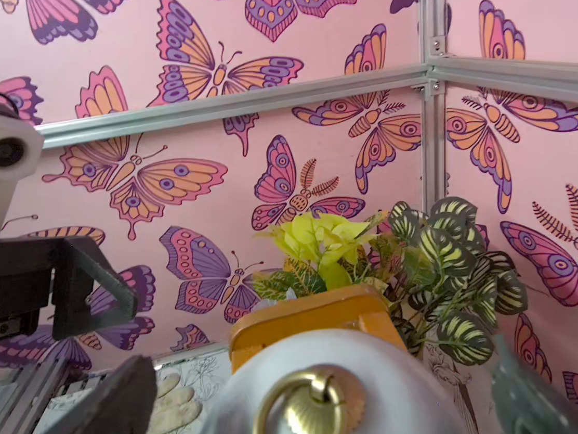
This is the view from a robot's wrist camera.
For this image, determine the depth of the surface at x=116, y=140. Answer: 57.0 centimeters.
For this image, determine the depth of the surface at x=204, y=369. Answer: 63.5 centimeters.
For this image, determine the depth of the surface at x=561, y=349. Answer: 44.4 centimeters.
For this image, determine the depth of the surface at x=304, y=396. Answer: 9.7 centimeters.
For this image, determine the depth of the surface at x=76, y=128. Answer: 53.2 centimeters.
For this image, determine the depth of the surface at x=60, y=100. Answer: 53.9 centimeters.
